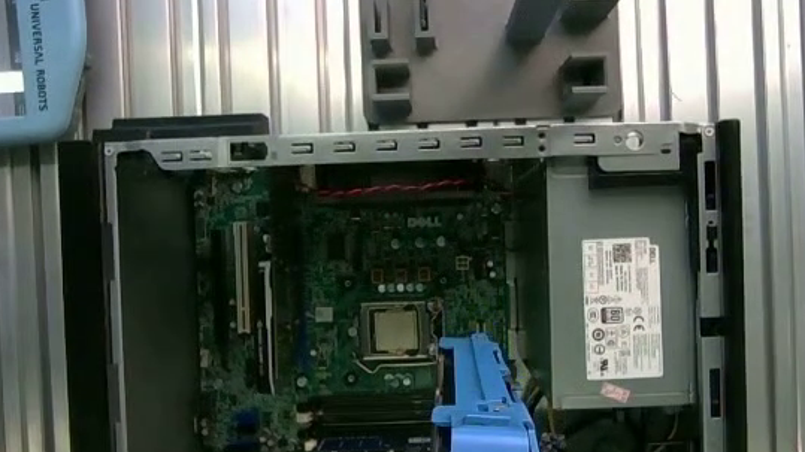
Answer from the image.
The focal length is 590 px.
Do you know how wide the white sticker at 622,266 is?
about 1.7 in
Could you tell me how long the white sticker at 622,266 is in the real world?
about 3.0 in
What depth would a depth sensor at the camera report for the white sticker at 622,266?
about 12.8 in
